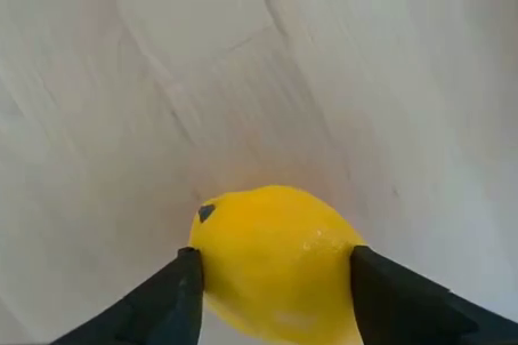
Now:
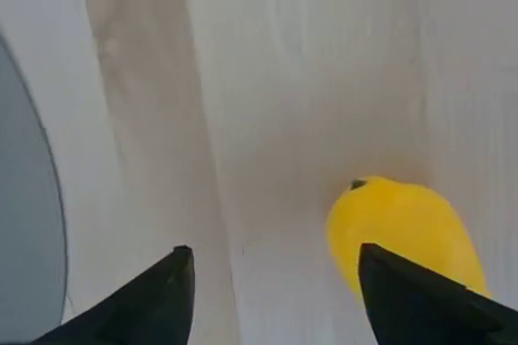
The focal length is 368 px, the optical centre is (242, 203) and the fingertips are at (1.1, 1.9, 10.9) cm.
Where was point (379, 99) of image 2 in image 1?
[131, 129]
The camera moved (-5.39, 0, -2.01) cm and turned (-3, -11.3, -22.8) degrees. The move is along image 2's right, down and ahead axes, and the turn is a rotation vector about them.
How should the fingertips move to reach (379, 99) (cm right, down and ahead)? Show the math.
In image 1: (131, 129)
Lens distortion: small
With the camera's turn undone = (131, 129) rotated by (3, 11.3, 22.8) degrees = (244, 89)
Parallax in x = 244 − 379 = -135 px
Pixels from centre = 244 − 242 = 2 px
Depth = (focal length × move right − pixels from centre × move ahead) / parallax = (368 × (-5.39) − 2 × (-2.01)) / (-135) = (-1983.52 − (-4.02)) / (-135) = -1979.5 / (-135) = 14.7 cm
Right of the camera = (x − centre x) × depth / focal length = (379 − 242) × 14.7 / 368 = 5.5 cm
Down from the camera = (y − centre y) × depth / focal length = (99 − 203) × 14.7 / 368 = -4.2 cm
Offset = (right, down, depth) − fingertips = (5.5, -4.2, 14.7) − (1.1, 1.9, 10.9) = (4.4, -6.1, 3.8) cm
Between the fingers? no
